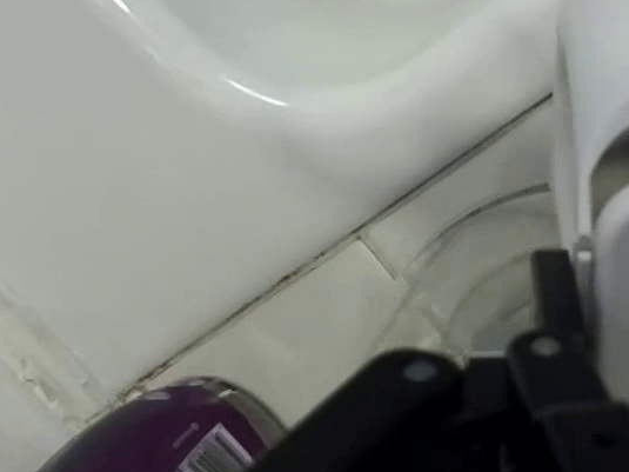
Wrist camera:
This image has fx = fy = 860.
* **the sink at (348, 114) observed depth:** 30 centimetres.
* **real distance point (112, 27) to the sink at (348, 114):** 8 centimetres.
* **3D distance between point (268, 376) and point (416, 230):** 9 centimetres.
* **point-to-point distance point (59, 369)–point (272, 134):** 13 centimetres.
